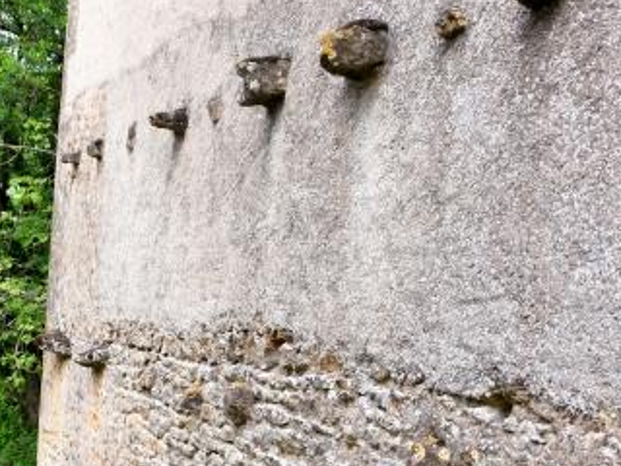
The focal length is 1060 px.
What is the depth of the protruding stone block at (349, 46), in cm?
478.1
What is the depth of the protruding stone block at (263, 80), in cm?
572.3
